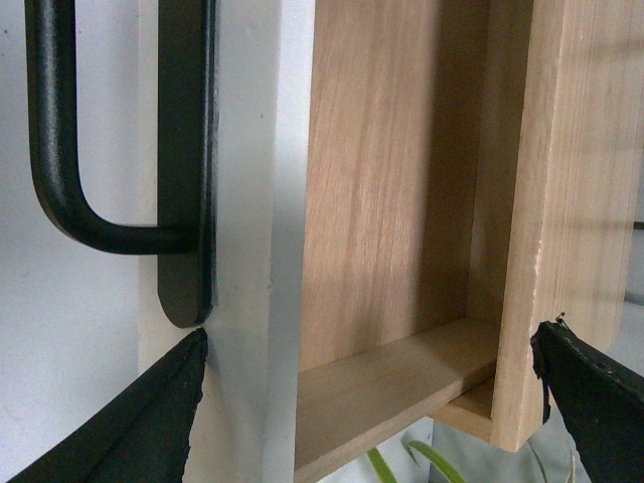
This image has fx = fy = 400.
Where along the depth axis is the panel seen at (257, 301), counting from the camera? 8.5 centimeters
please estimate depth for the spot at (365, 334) 21.1 centimeters
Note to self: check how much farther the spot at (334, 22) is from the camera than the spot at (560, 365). 8.4 centimeters
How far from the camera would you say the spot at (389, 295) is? 22.4 centimeters
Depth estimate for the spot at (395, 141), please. 21.5 centimeters
